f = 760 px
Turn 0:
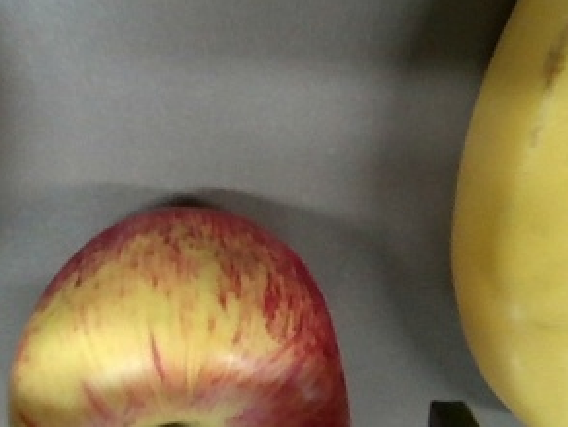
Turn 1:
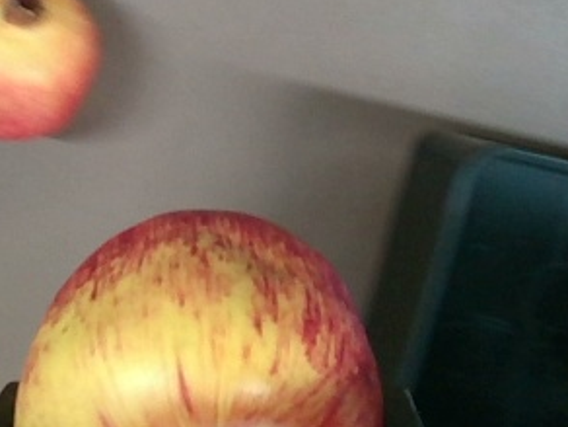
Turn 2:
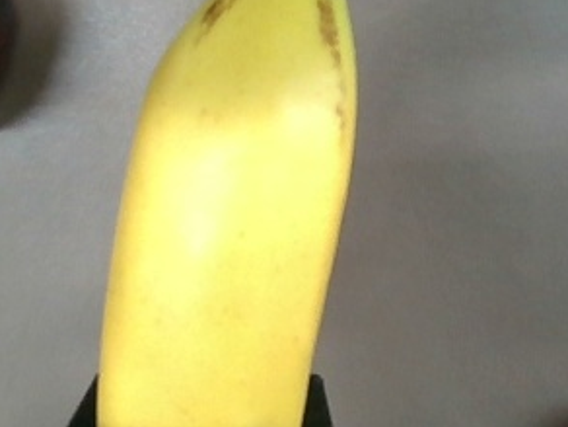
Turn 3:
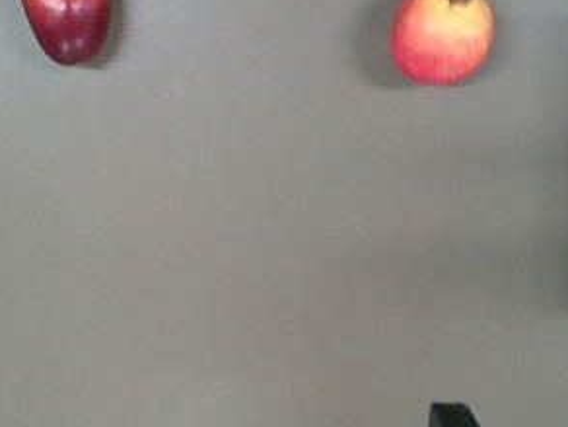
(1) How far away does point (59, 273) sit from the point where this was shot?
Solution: 66.6 cm
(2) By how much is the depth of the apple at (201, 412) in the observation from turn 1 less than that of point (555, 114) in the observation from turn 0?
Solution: 2.7 cm
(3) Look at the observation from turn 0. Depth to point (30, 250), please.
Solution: 19.5 cm
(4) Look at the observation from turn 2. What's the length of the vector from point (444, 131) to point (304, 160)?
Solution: 12.4 cm
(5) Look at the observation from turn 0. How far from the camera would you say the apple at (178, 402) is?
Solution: 13.7 cm
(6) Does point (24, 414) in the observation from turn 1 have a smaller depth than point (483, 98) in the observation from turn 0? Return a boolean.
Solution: True
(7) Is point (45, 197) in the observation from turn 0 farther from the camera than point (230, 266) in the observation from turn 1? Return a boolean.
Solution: True
